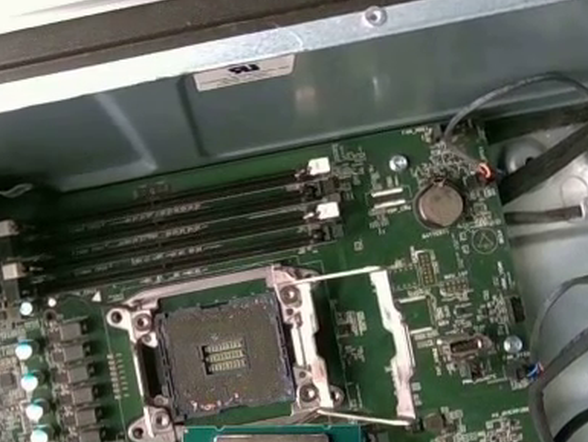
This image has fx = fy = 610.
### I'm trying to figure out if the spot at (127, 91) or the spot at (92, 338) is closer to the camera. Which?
The spot at (127, 91)

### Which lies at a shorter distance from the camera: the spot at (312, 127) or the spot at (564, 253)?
The spot at (312, 127)

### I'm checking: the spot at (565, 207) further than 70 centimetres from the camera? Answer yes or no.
No

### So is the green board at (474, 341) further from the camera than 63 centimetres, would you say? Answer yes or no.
No

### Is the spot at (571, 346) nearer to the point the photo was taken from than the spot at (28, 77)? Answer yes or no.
No

